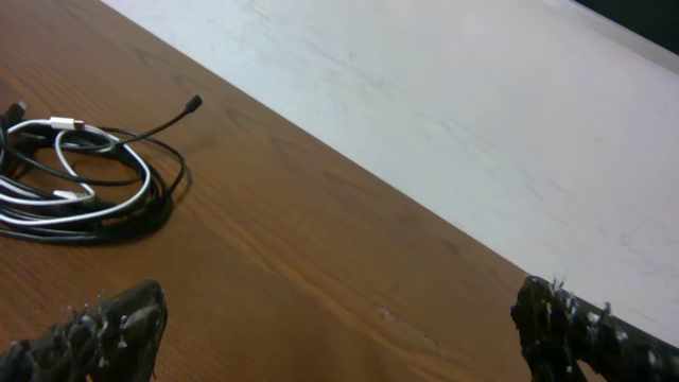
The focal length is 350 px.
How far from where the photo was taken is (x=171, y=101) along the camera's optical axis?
1.639 ft

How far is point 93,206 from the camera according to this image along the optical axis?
27.7 cm

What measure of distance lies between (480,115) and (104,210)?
0.51 m

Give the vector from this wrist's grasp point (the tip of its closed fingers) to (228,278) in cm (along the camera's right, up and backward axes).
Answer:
(-9.4, -4.3, -20.6)

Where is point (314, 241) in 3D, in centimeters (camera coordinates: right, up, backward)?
(-2.5, -6.0, -39.5)

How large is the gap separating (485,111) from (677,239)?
0.34 metres

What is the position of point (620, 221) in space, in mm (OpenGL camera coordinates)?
(445, -50, -535)

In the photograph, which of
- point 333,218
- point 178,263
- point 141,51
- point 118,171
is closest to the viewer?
point 178,263

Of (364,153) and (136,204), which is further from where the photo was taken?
(364,153)

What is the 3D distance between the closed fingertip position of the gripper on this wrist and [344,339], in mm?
233

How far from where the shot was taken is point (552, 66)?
0.49 meters

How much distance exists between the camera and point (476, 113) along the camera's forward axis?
1.793 feet

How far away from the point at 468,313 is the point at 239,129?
1.340ft

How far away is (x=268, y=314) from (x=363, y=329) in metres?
0.09

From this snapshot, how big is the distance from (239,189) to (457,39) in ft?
1.28

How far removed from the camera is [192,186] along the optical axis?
375 mm

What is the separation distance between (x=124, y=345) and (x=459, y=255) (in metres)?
0.52

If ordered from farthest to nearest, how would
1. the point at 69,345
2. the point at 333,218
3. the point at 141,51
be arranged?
the point at 141,51
the point at 333,218
the point at 69,345

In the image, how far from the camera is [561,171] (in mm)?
537

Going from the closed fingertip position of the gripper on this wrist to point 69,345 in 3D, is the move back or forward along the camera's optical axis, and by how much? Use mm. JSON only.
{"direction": "back", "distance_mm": 30}

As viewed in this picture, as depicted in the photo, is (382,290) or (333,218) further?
(333,218)

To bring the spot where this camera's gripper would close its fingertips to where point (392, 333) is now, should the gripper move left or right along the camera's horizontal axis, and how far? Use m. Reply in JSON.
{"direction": "right", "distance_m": 0.055}

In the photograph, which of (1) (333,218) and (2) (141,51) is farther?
(2) (141,51)

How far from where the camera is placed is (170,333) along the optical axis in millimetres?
240

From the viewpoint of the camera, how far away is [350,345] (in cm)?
30.3

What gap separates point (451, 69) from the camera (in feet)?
1.76

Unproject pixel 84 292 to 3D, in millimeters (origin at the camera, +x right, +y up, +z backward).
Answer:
(-174, -71, -236)
